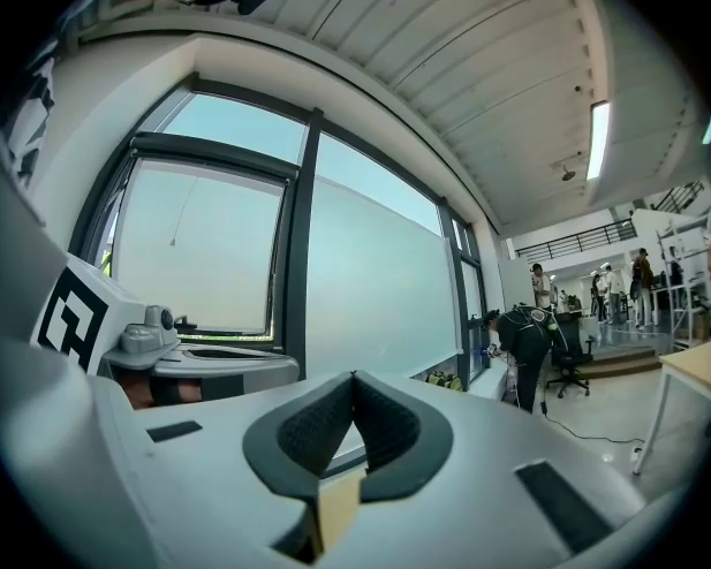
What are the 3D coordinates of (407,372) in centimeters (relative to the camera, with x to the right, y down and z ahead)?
(35.3, 60.2, 108.7)

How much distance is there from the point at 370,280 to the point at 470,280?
172.4 centimetres

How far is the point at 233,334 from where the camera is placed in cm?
67.4

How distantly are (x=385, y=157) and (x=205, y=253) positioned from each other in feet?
5.182

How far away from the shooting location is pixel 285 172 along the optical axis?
2.327 ft

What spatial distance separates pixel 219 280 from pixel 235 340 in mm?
297

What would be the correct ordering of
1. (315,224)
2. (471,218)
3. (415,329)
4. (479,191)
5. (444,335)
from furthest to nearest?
(471,218), (479,191), (444,335), (415,329), (315,224)

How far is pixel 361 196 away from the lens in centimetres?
113.3

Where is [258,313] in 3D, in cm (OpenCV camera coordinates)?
(-45.3, 13.8, 74.9)

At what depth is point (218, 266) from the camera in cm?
65.4

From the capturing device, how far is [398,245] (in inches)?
49.48

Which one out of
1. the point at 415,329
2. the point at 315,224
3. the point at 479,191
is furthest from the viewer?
the point at 479,191

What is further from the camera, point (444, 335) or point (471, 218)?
point (471, 218)

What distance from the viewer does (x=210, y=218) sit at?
0.634 meters

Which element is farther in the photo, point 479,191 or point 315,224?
point 479,191

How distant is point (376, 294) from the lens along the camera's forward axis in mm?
1042

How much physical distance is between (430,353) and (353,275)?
0.912m

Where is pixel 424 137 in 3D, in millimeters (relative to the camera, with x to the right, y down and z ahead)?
(618, -1317, 1227)

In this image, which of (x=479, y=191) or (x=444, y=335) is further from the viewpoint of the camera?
(x=479, y=191)

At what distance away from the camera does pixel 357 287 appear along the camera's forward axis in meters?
0.971

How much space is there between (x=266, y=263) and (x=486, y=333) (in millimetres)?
2716

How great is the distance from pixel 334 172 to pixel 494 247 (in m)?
2.507

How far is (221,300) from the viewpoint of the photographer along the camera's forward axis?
656 mm
